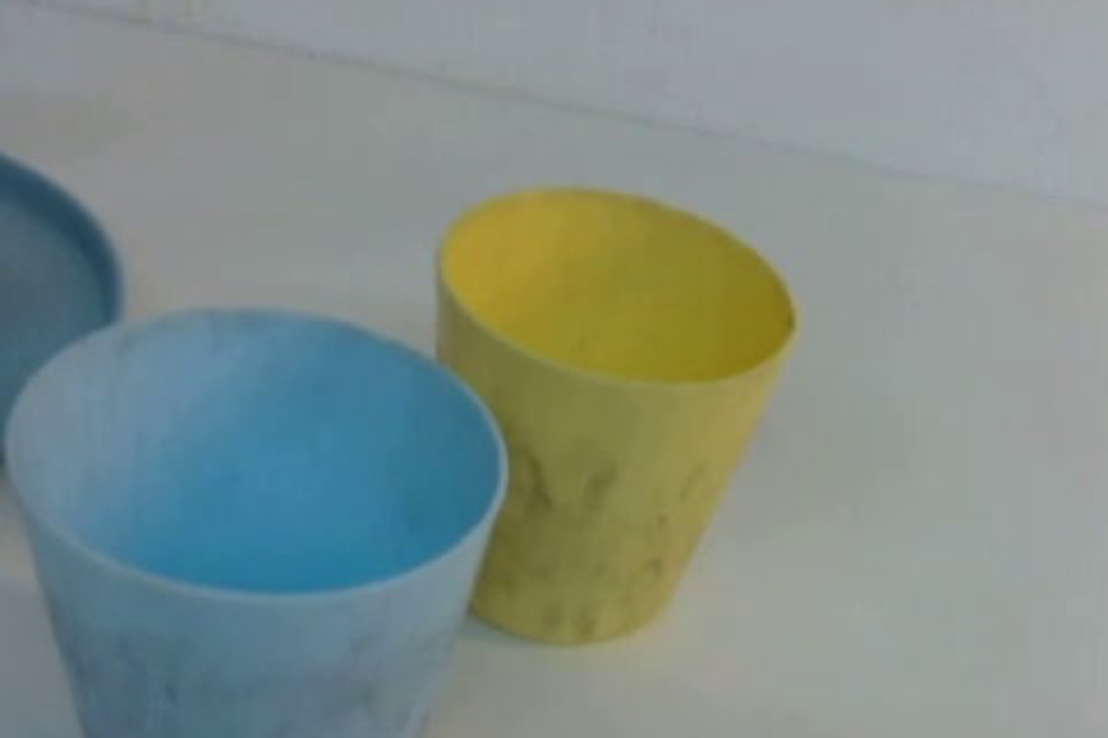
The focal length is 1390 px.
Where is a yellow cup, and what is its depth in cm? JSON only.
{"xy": [612, 405], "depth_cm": 26.7}
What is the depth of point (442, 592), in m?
0.230
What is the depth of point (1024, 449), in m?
0.449
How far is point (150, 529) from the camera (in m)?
0.264
